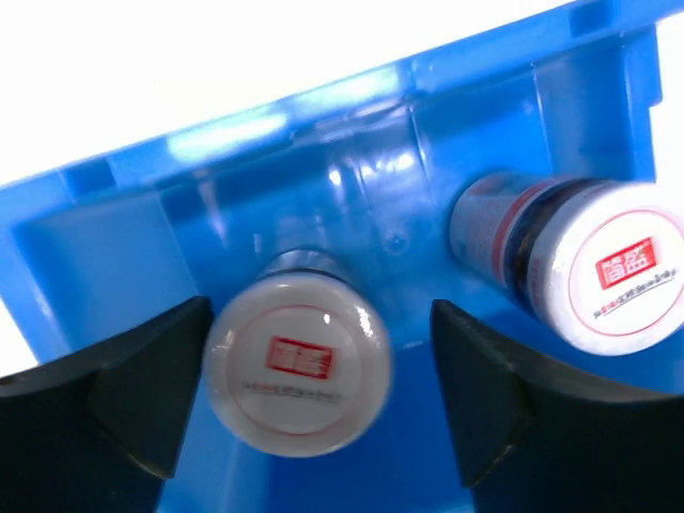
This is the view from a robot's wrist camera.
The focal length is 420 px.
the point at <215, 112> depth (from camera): 21 centimeters.
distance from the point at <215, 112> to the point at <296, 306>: 13 centimeters.
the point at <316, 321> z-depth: 13 centimeters.
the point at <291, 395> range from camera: 13 centimeters.
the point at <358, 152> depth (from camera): 22 centimeters.
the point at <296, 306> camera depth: 13 centimeters.
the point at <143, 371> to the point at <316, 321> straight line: 5 centimeters.
